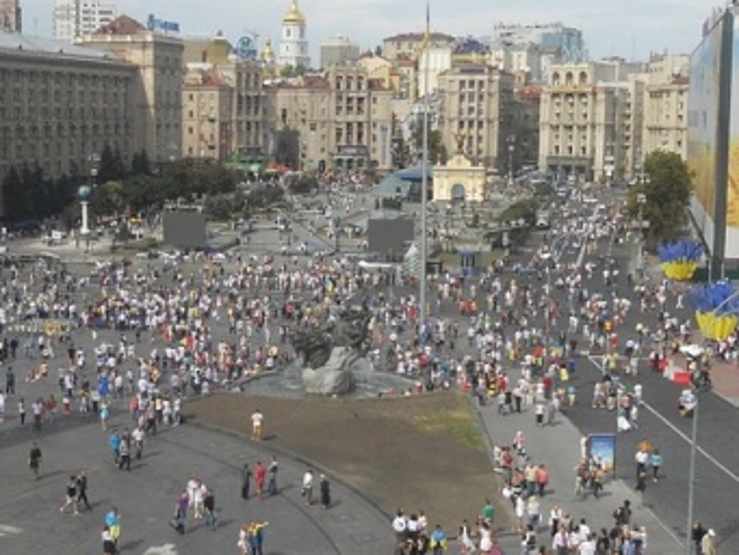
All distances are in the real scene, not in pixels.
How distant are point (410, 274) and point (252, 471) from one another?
133 feet

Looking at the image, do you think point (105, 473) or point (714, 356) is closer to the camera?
point (105, 473)

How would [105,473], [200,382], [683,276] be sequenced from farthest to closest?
1. [683,276]
2. [200,382]
3. [105,473]

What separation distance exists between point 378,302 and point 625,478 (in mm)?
29857

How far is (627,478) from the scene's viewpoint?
33325mm

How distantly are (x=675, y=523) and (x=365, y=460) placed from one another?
8.65 meters

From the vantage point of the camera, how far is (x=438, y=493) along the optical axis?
31267 millimetres

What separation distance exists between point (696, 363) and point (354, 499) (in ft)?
60.8

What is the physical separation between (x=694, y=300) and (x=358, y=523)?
37.9 metres

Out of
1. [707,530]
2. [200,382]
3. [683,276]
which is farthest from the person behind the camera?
[683,276]

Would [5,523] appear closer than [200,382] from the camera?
Yes

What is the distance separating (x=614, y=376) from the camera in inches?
1820

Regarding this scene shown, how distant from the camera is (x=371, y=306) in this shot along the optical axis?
199ft

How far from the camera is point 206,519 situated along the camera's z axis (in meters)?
28.9

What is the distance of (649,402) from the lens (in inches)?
1669

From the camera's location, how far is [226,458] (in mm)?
34759

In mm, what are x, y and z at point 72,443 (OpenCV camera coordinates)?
(-8599, 4804, 36057)

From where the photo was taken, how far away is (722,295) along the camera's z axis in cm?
4298

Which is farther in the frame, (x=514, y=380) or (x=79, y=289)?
(x=79, y=289)

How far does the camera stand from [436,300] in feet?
214

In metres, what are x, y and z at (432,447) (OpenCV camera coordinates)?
(1.77, 4.82, 35.52)

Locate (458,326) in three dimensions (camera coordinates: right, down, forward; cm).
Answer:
(405, 224, 5745)

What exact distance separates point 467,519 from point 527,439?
8.36 metres
